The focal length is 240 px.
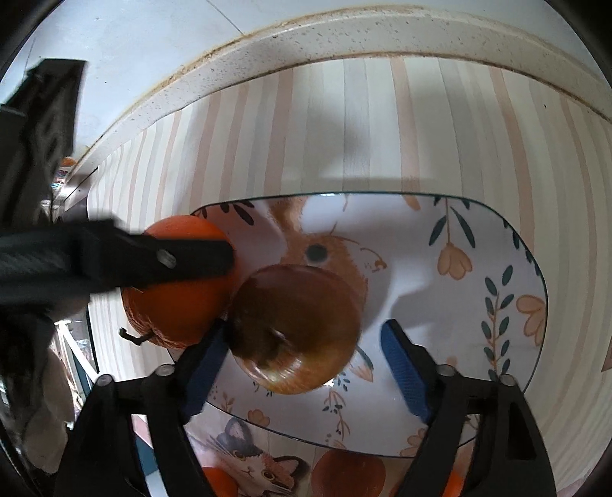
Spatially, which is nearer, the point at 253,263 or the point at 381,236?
the point at 381,236

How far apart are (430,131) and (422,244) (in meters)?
0.078

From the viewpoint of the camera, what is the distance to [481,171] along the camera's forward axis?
11.0 centimetres

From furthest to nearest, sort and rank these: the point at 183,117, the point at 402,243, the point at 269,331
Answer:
the point at 183,117 > the point at 402,243 > the point at 269,331

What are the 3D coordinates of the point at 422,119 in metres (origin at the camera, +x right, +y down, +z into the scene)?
(0.078, -0.093, 0.123)

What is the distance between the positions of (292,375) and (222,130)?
0.202 meters

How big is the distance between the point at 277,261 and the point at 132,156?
29.2 cm

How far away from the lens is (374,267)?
0.130 m

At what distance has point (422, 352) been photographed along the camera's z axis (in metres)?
0.081

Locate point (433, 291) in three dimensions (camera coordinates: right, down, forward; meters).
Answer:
(0.072, 0.018, 0.117)

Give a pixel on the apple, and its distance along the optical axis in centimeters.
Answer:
[298, 329], 8.9 centimeters

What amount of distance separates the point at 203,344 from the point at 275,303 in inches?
1.46

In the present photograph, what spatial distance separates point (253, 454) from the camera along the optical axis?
6.93 inches

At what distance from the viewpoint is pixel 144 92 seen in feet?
0.576

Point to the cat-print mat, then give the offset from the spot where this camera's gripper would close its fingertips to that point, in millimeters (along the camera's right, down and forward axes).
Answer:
[249, 455], offset (-58, 166, 49)

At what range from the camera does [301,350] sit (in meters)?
0.089

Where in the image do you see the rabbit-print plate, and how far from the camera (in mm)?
[451, 245], 109 mm

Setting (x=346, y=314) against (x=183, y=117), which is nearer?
(x=346, y=314)

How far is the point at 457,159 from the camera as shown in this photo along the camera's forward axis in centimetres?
11.6

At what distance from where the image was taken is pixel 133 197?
0.796 ft
